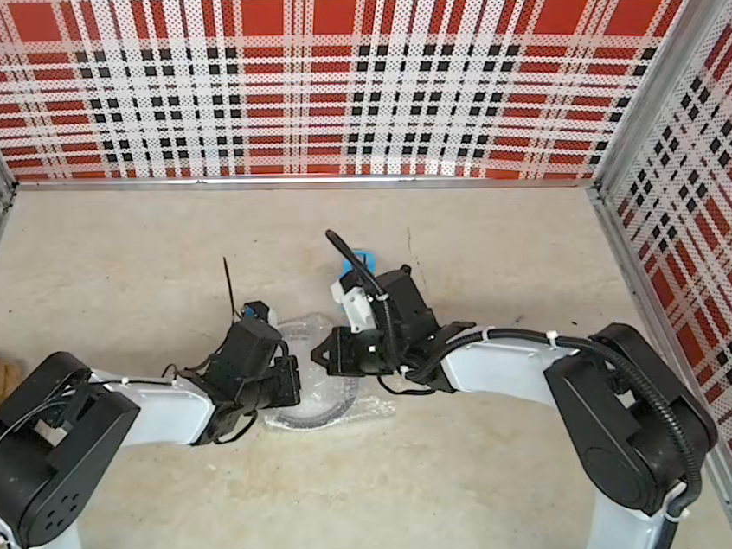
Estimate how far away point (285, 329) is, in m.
1.00
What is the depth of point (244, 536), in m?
0.83
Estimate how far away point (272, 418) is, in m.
0.90
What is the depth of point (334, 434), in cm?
91.1
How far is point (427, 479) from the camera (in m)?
0.88
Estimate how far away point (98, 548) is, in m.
0.83
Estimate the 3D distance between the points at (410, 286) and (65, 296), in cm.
60.6
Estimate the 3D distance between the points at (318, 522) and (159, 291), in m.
0.46
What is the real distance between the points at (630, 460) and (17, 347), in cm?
86.3
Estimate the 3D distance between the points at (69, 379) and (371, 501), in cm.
50.8
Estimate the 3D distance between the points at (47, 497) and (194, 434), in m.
0.22
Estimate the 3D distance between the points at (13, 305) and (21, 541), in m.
0.65
